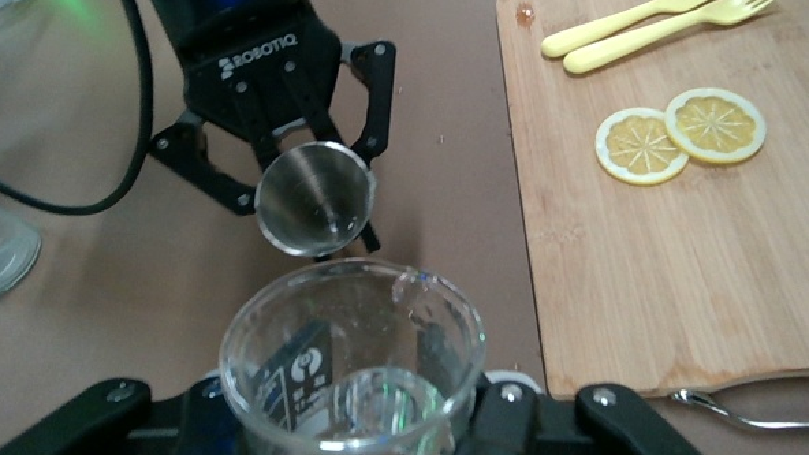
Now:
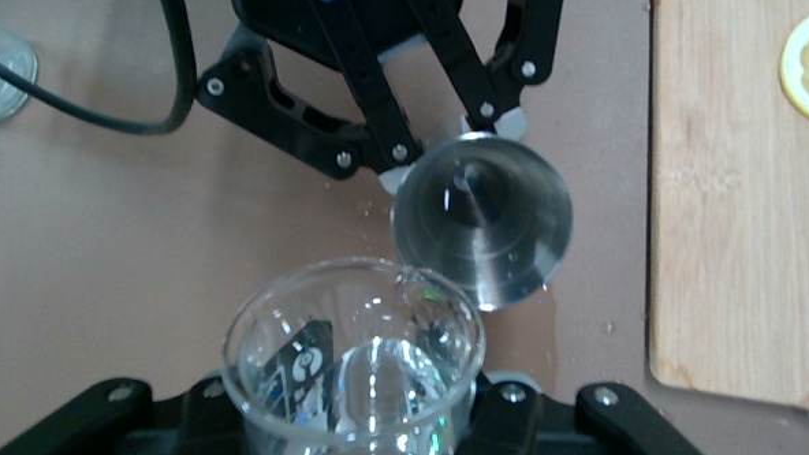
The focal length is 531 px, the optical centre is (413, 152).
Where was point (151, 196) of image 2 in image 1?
[129, 334]
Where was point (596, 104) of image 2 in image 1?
[483, 202]
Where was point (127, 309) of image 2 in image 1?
hidden
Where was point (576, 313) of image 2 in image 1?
[487, 362]
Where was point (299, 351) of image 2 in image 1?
moved
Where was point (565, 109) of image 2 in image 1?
[460, 210]
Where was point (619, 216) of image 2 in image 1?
[510, 279]
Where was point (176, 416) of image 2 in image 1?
on the gripper
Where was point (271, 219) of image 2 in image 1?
hidden
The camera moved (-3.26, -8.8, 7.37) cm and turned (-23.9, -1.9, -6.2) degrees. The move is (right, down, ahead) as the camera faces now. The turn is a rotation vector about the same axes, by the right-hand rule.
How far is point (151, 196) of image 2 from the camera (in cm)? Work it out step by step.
Same point in image 1: (129, 334)
Lens distortion: small
With the camera's turn undone = (129, 334) rotated by (23.9, 1.9, 6.2) degrees = (157, 76)
Parallax in y = 76 − 196 = -120 px
Pixels from centre = 76 − 152 = -76 px
Depth = (focal length × move down − pixels from centre × move ahead) ÷ parallax = (531 × (-8.8) − (-76) × 7.37) ÷ (-120) = (-4672.8 − (-560.12)) ÷ (-120) = -4112.68 ÷ (-120) = 34.3 cm
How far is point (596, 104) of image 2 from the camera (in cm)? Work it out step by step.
Same point in image 1: (483, 202)
Lens distortion: small
With the camera's turn undone = (483, 202) rotated by (23.9, 1.9, 6.2) degrees = (511, -17)
Parallax in y = -17 − 104 = -121 px
Pixels from centre = -17 − 152 = -169 px
Depth = (focal length × move down − pixels from centre × move ahead) ÷ parallax = (531 × (-8.8) − (-169) × 7.37) ÷ (-121) = (-4672.8 − (-1245.53)) ÷ (-121) = -3427.27 ÷ (-121) = 28.3 cm
